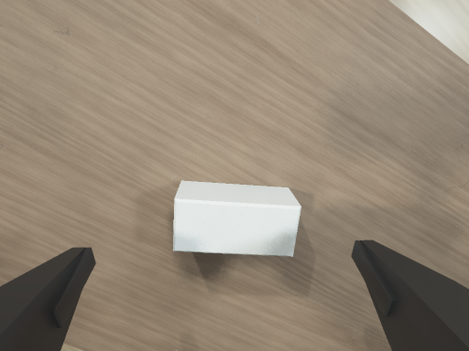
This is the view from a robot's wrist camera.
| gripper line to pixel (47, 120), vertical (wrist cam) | 1.4 inches up |
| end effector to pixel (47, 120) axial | 2.3 inches |
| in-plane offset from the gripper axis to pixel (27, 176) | 4.1 inches left / 0.2 inches up |
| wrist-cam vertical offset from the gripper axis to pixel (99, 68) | 2.3 inches up |
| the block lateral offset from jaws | 0.2 inches right |
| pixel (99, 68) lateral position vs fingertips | 2.3 inches left |
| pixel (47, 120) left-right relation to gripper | Left |
